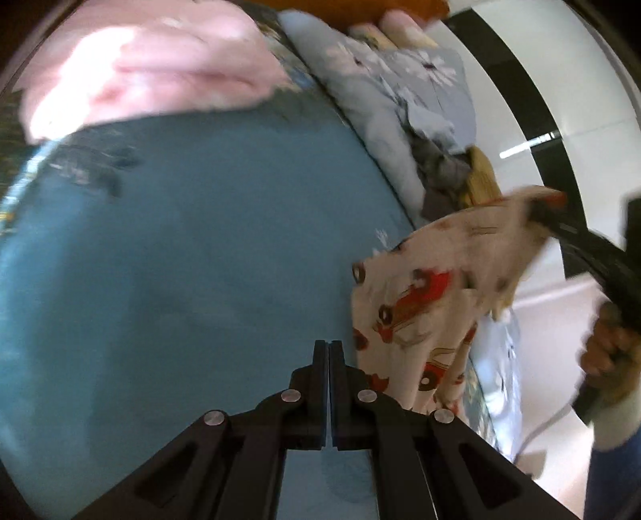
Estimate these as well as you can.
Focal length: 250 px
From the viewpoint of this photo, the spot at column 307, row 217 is 29.3 centimetres away.
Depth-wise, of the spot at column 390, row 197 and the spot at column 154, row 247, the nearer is the spot at column 154, row 247.
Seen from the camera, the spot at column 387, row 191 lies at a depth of 45.0 centimetres.
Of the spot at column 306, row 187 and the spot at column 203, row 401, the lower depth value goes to the spot at column 203, row 401.
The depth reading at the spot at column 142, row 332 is 14.9 centimetres.
